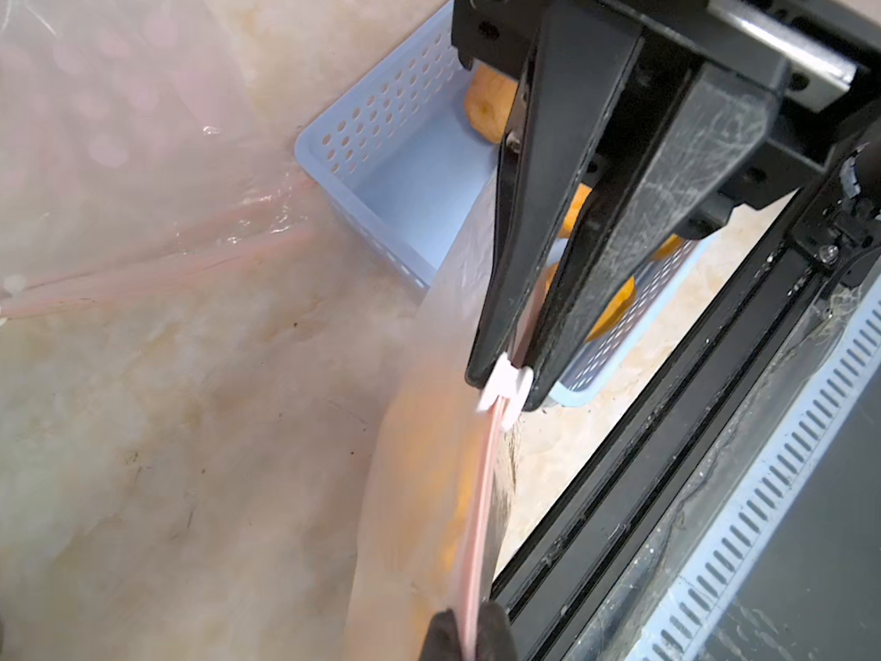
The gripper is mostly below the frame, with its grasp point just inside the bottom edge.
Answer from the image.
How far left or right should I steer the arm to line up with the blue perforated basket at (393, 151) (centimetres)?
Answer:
5.5 cm to the left, more or less.
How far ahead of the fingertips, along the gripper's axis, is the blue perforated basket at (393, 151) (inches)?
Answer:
That'd be 16.0 in.
